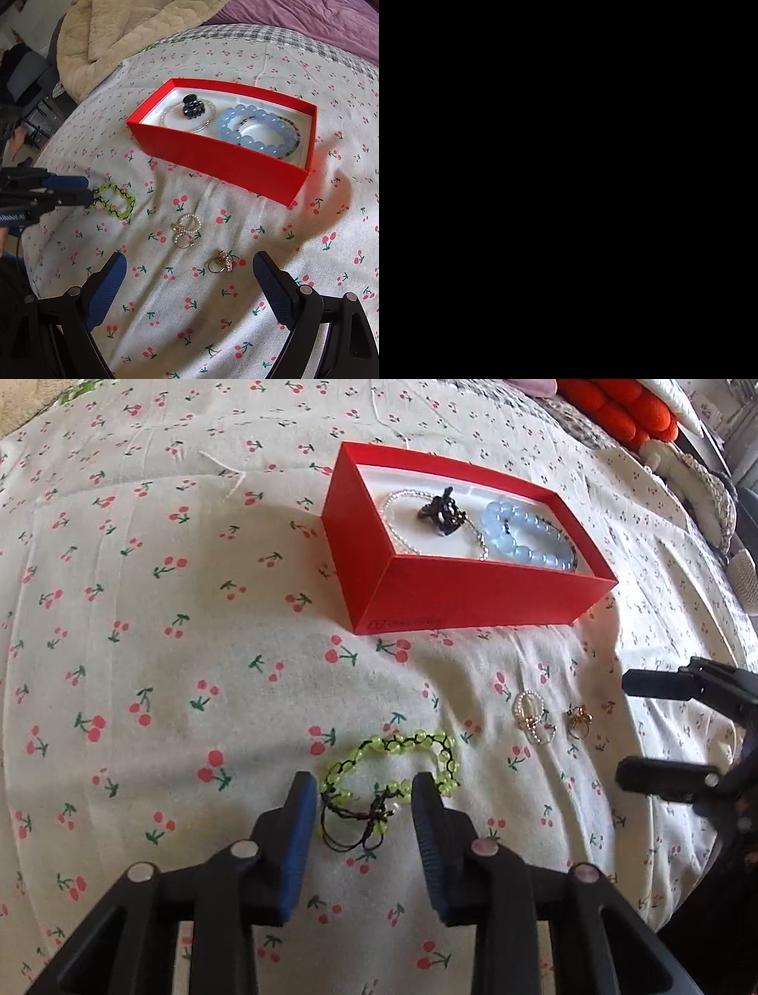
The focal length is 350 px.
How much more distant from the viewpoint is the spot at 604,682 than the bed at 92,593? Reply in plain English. Taking the bed at 92,593 as the reference, the spot at 604,682 is farther away by 3.6 inches.
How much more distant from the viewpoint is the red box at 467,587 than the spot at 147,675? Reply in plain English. Taking the spot at 147,675 as the reference, the red box at 467,587 is farther away by 1.1 inches.
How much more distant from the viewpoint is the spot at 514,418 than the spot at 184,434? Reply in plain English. Taking the spot at 184,434 as the reference, the spot at 514,418 is farther away by 6.8 inches.
